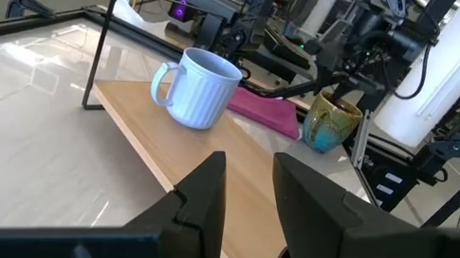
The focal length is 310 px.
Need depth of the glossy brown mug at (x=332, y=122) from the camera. 649 mm.
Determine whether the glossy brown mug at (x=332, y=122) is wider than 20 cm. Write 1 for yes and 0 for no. 0
